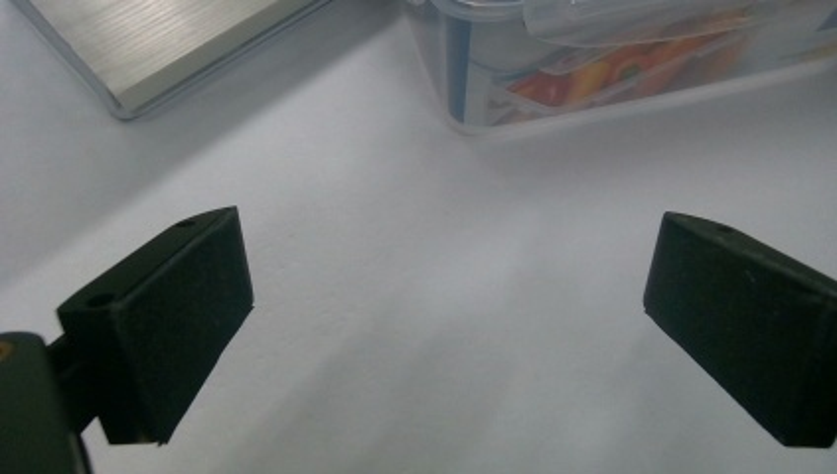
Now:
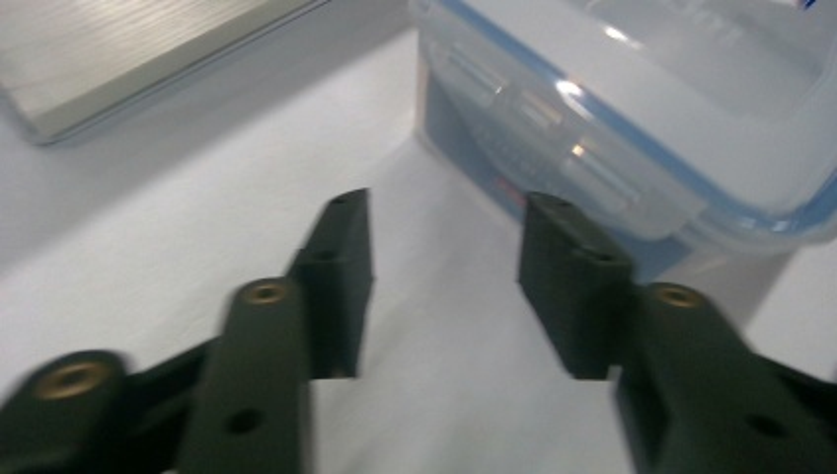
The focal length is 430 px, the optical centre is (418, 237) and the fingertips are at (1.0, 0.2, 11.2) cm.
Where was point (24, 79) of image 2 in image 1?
[110, 64]
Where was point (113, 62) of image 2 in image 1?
[180, 44]
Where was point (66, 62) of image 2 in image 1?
[142, 48]
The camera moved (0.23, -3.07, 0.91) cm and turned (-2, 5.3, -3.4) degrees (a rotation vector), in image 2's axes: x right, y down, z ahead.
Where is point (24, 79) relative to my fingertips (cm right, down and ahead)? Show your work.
In image 1: (110, 64)
Lens distortion: small
With the camera's turn undone = (110, 64) rotated by (2, -5.3, 3.4) degrees = (52, 11)
Disparity in y = 11 - 79 = -68 px
Pixels from centre = 11 - 237 = -226 px
Depth = (focal length × move down - pixels from centre × move ahead) / disparity = (430 × (-3.07) - (-226) × 0.91) / (-68) = (-1320.1 - (-205.66)) / (-68) = -1114.44 / (-68) = 16.4 cm
Right of the camera ≈ -15.2 cm
Down from the camera ≈ -6.0 cm
From the fingertips = (right, down, depth) - fingertips = (-15.2, -6.0, 16.4) - (1.0, 0.2, 11.2) = (-16.2, -6.2, 5.2) cm
Is that point where the fingertips would close? no
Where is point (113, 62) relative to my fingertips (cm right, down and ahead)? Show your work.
In image 1: (180, 44)
Lens distortion: small
With the camera's turn undone = (180, 44) rotated by (2, -5.3, 3.4) degrees = (134, -2)
Disparity in y = -2 - 62 = -64 px
Pixels from centre = -2 - 237 = -239 px
Depth = (focal length × move down - pixels from centre × move ahead) / disparity = (430 × (-3.07) - (-239) × 0.91) / (-64) = (-1320.1 - (-217.49)) / (-64) = -1102.61 / (-64) = 17.2 cm
Right of the camera ≈ -12.4 cm
Down from the camera ≈ -7.1 cm
From the fingertips = (right, down, depth) - fingertips = (-12.4, -7.1, 17.2) - (1.0, 0.2, 11.2) = (-13.4, -7.3, 6.0) cm
Is that point where the fingertips would close? no
